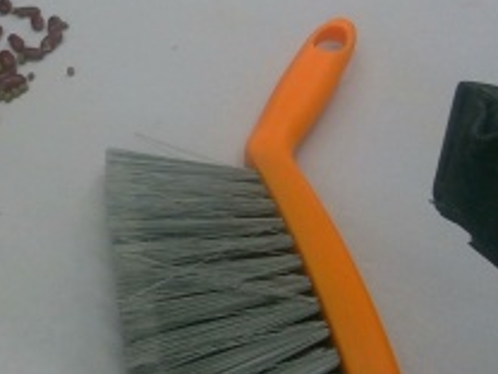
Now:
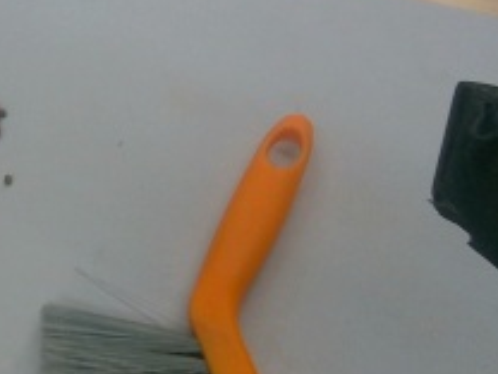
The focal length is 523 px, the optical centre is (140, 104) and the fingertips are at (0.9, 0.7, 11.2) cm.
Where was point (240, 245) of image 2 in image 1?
[293, 105]
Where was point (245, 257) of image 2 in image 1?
[298, 114]
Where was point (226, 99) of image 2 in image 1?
[271, 16]
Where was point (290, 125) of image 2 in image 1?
[336, 25]
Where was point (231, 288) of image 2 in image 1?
[286, 135]
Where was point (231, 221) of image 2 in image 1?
[283, 89]
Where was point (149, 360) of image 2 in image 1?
[209, 191]
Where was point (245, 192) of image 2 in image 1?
[295, 69]
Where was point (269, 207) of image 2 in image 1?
[318, 78]
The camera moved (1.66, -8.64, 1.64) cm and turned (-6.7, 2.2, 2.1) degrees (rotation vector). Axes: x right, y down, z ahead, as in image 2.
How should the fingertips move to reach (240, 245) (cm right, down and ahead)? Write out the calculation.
Same point in image 1: (293, 105)
Lens distortion: small
Without the rotation = (293, 105) rotated by (6.7, -2.2, -2.1) degrees = (271, 39)
Shift in y = 39 - 245 = -206 px
Pixels from centre = 39 - 104 = -65 px
Depth = (focal length * move down - pixels from centre * move ahead) / shift = (523 * (-8.64) - (-65) * 1.64) / (-206) = (-4518.72 - (-106.6)) / (-206) = -4412.12 / (-206) = 21.4 cm
Right of the camera = (x - centre x) * depth / focal length = (240 - 140) * 21.4 / 523 = 4.1 cm
Down from the camera = (y - centre y) * depth / focal length = (245 - 104) * 21.4 / 523 = 5.8 cm
Offset = (right, down, depth) - fingertips = (4.1, 5.8, 21.4) - (0.9, 0.7, 11.2) = (3.2, 5.1, 10.2) cm
Is that point where the fingertips would close? no
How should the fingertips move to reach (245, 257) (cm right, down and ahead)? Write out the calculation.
Same point in image 1: (298, 114)
Lens distortion: small
Without the rotation = (298, 114) rotated by (6.7, -2.2, -2.1) degrees = (276, 47)
Shift in y = 47 - 257 = -210 px
Pixels from centre = 47 - 104 = -57 px
Depth = (focal length * move down - pixels from centre * move ahead) / shift = (523 * (-8.64) - (-57) * 1.64) / (-210) = (-4518.72 - (-93.48)) / (-210) = -4425.24 / (-210) = 21.1 cm
Right of the camera = (x - centre x) * depth / focal length = (245 - 140) * 21.1 / 523 = 4.2 cm
Down from the camera = (y - centre y) * depth / focal length = (257 - 104) * 21.1 / 523 = 6.2 cm
Offset = (right, down, depth) - fingertips = (4.2, 6.2, 21.1) - (0.9, 0.7, 11.2) = (3.3, 5.5, 9.9) cm
Is that point where the fingertips would close? no
